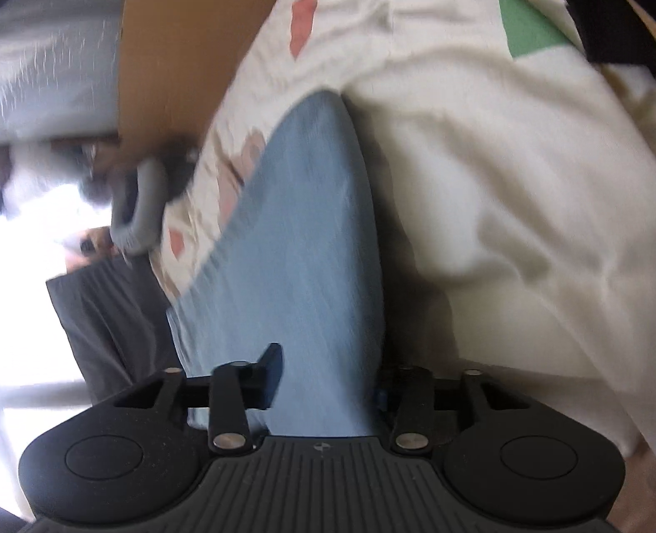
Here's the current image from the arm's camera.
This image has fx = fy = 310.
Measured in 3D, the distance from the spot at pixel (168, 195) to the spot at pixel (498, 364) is 30.8 in.
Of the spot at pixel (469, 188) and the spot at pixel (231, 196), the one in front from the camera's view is the spot at pixel (469, 188).
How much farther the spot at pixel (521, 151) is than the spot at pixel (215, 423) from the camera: 1.8 in.
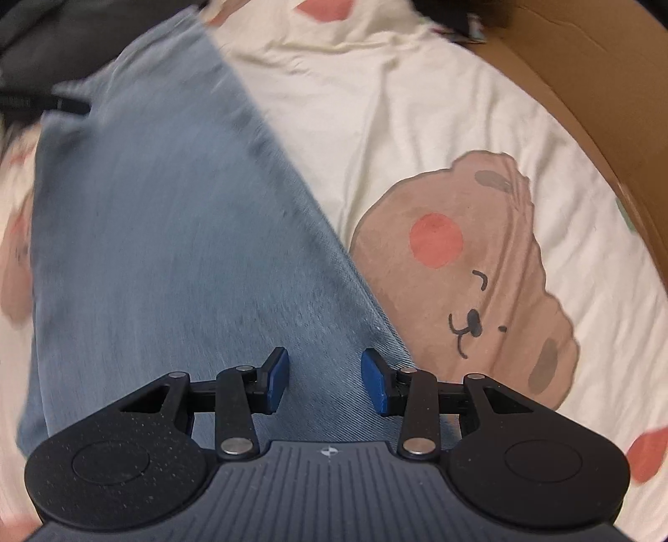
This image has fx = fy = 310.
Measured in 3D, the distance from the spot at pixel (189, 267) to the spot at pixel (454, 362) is 6.6 in.
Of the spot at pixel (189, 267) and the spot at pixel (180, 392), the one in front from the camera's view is the spot at pixel (180, 392).
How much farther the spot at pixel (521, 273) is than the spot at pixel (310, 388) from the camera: 1.0 in.
